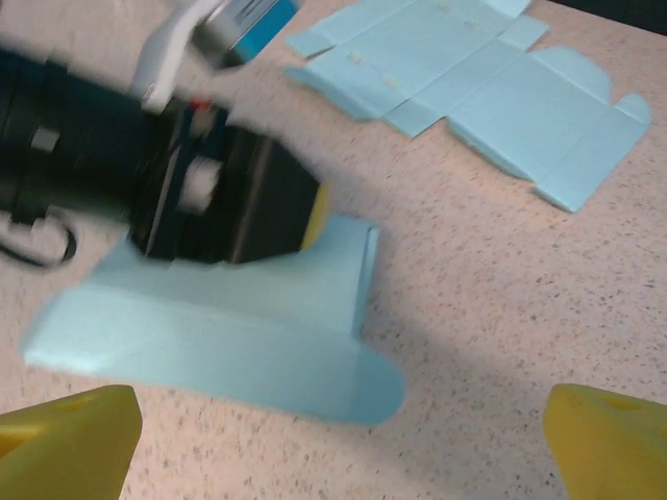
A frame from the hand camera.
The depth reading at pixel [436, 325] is 28.4 centimetres.
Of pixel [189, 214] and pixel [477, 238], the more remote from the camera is pixel [477, 238].
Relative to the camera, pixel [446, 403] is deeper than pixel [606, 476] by 18.5 centimetres.
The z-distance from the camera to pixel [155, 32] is 17.1 centimetres.
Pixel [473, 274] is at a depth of 30.4 centimetres.
